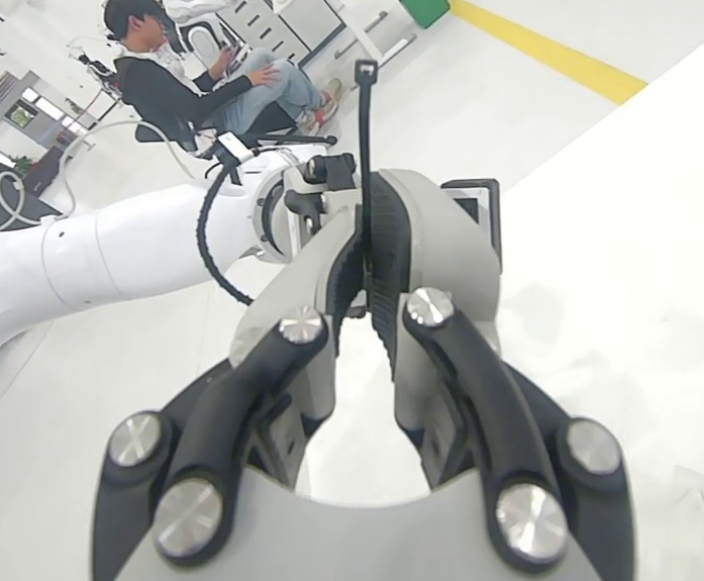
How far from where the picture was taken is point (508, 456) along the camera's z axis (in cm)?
7.0

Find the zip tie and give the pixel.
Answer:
[366, 135]

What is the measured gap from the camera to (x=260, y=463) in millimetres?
81

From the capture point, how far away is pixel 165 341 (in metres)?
2.460

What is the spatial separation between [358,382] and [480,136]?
135.9 cm

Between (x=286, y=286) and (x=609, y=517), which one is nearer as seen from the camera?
(x=609, y=517)

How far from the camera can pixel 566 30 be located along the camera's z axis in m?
1.541

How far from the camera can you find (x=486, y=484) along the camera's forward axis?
7.0 cm

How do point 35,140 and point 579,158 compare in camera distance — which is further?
point 35,140

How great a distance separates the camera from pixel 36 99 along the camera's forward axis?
5327 mm

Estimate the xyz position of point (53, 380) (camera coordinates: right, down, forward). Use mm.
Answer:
(-1929, 530, 3146)

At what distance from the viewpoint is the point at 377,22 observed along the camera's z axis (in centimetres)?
270.4

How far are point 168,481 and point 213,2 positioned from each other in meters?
2.671

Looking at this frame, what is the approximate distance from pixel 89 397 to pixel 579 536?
3.014m

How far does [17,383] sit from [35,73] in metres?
4.257

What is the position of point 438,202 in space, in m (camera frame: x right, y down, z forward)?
(0.022, -0.023, 0.110)

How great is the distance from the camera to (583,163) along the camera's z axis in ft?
1.383

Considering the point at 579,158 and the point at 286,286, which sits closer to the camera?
the point at 286,286
